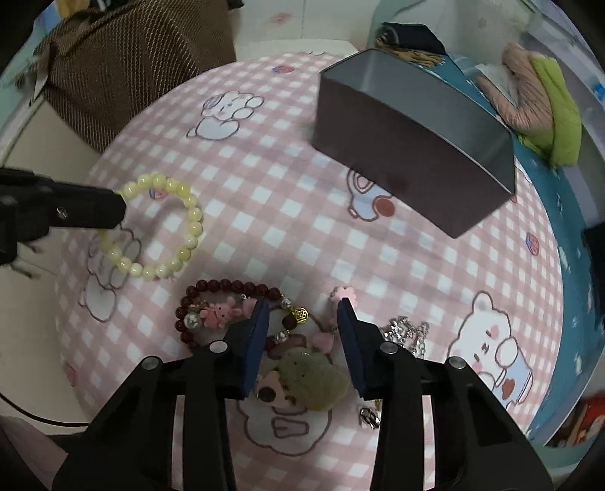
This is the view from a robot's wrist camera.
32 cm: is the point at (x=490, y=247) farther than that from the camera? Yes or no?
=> no
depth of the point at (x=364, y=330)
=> 8.7 cm
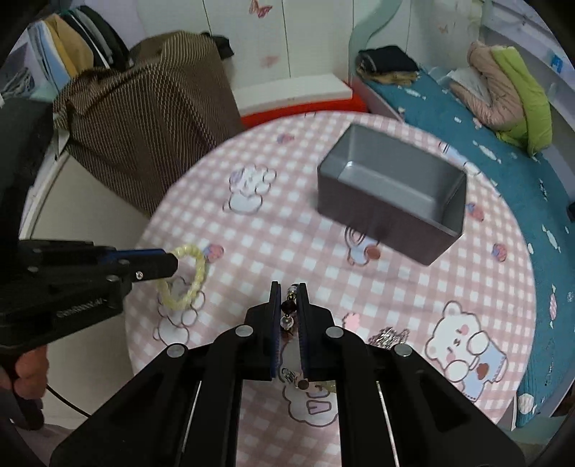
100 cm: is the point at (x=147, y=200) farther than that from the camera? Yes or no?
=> no
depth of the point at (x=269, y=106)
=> 97.2 cm
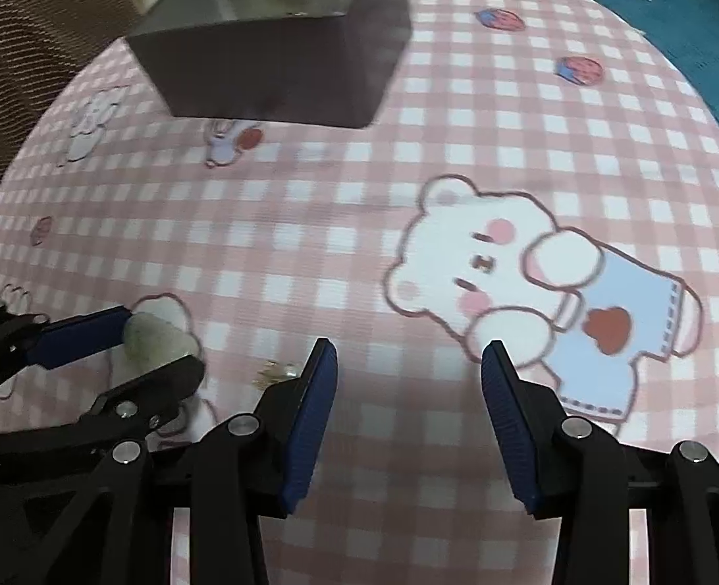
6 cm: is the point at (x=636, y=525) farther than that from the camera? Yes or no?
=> yes
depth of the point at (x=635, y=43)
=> 18.4 cm
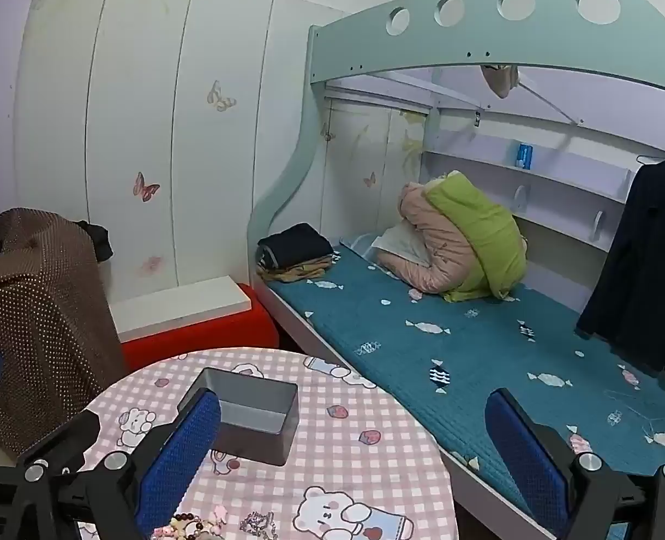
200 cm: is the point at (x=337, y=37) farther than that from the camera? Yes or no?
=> no
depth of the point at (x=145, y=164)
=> 124.8 cm
